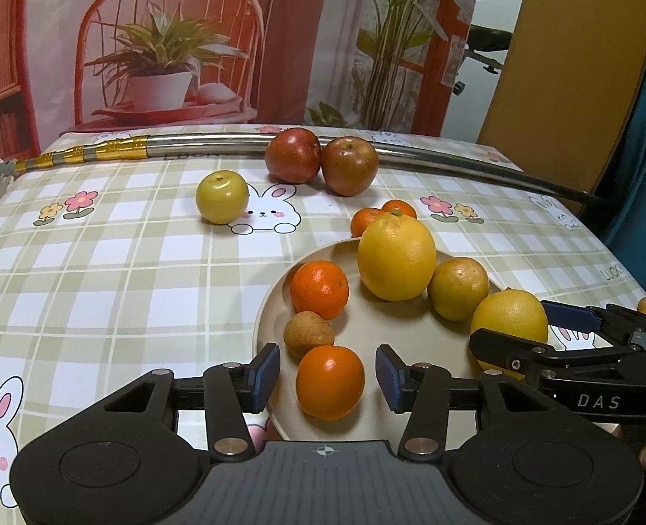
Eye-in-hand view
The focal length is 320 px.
Query: How far away does the worktop at pixel (115, 264) sit from the point where this was shot in mm? Leave out the unit.
Result: 213
Query: Report the depth value at the plate at pixel (367, 323). Use mm. Leave out the unit.
Result: 208
Query: Can you estimate how far the worktop at pixel (115, 264) is from point (126, 196) in mm? Leave out the unit.
Result: 104
Query: In terms of distance from the camera, by what margin does point (126, 196) exceed the orange at pixel (329, 382) in mm? Leave out the unit.
Result: 150
Query: Give the depth of point (367, 74) relative to the camera. Use mm. Leave out the unit.
Result: 644
Query: What's the front-to-back distance from point (494, 300) to point (231, 52), relative to the camera in mm? Leave out the unit.
Result: 357
Query: distance between the plate at pixel (367, 323) and the orange at pixel (329, 382) in mm? Leave out the unit.
Result: 84
Query: Tell me the distance from the camera to point (402, 167). Use mm. Leave out the unit.
Result: 421
